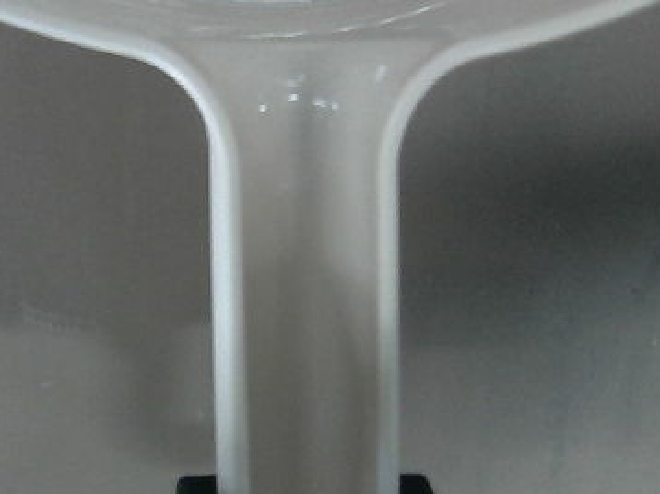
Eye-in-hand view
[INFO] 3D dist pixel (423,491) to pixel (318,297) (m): 0.038
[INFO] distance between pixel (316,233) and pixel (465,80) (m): 0.077
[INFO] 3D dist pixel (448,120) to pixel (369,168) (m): 0.071
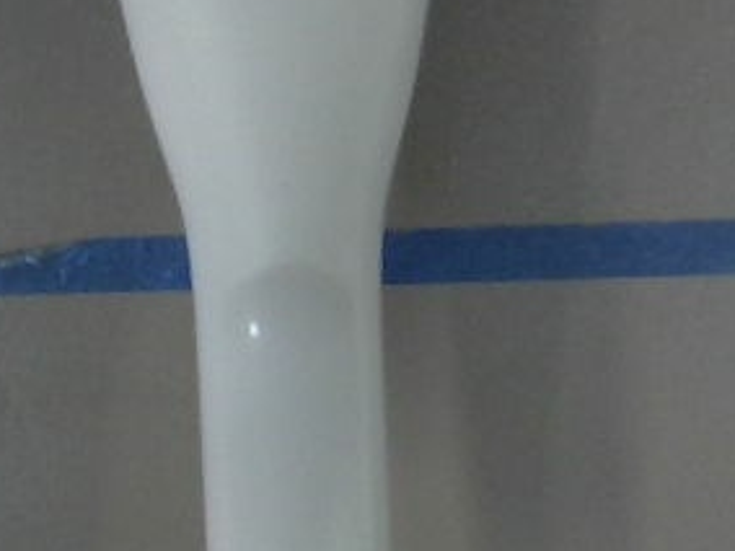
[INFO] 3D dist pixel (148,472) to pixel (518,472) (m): 0.068
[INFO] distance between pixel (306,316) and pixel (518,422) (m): 0.085
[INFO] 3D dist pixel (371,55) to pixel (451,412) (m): 0.093
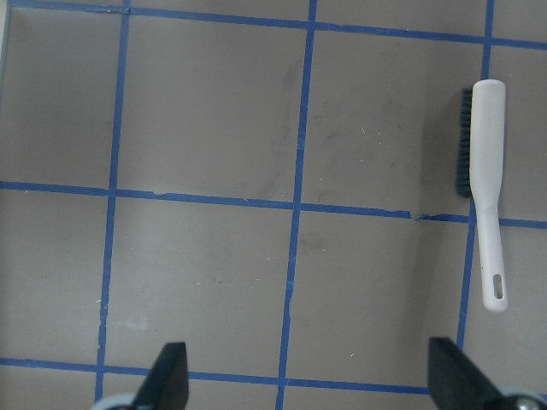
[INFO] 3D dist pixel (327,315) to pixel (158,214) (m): 0.262
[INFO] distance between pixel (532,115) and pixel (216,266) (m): 0.464
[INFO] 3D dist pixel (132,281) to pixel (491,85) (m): 0.513
